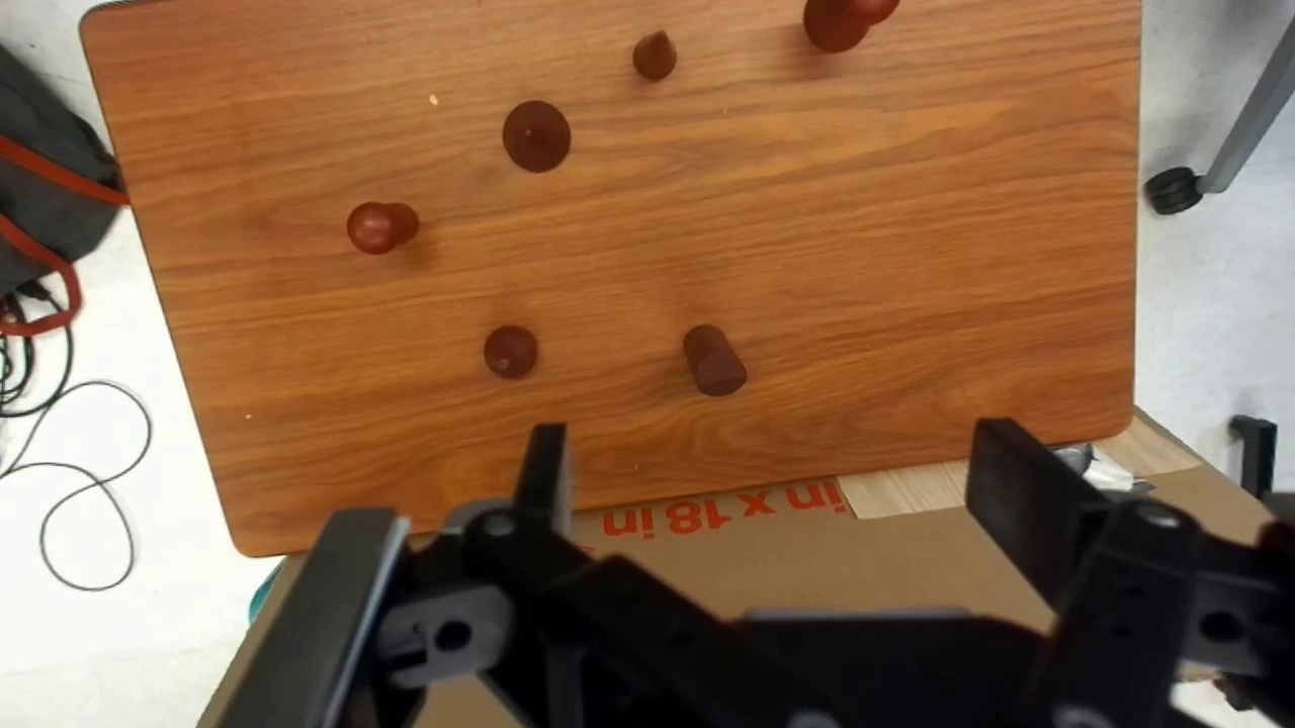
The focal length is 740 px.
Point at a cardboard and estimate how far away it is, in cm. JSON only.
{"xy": [859, 562], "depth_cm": 43.6}
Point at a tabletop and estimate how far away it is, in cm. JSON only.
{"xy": [912, 252], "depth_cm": 45.9}
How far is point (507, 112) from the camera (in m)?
0.433
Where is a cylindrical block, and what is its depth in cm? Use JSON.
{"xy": [714, 361], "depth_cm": 40.7}
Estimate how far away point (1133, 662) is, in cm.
7.7
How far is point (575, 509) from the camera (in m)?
0.501
